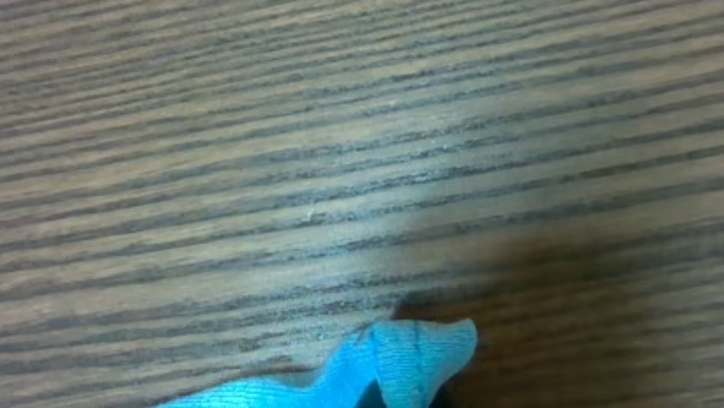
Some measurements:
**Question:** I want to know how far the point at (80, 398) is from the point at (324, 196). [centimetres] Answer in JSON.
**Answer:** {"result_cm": 6}

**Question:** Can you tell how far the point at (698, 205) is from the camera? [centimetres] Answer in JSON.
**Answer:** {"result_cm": 10}

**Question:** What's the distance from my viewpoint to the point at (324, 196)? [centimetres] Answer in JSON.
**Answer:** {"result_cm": 11}

